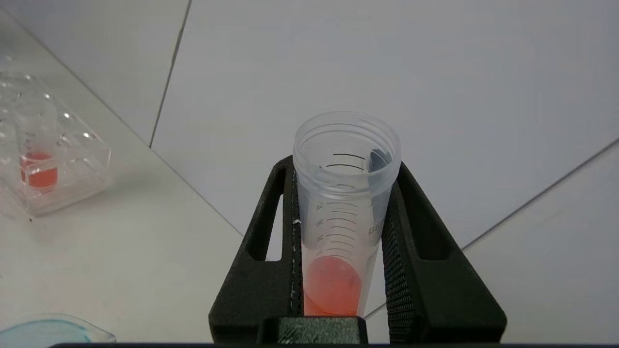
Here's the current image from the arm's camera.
- nearer the camera, the spot at (137, 47) or the spot at (461, 234): The spot at (461, 234).
- the spot at (585, 240) depth estimate: 0.260 m.
- camera range to the spot at (375, 313): 0.395 m.
- the spot at (169, 25) camera distance: 0.372 m.
- measured distance the spot at (169, 25) to the spot at (461, 234): 0.400 m.
- camera range to the spot at (478, 246): 0.304 m.
- the spot at (590, 321) depth: 0.282 m.
- range the spot at (585, 240) to the spot at (375, 313): 0.233 m.
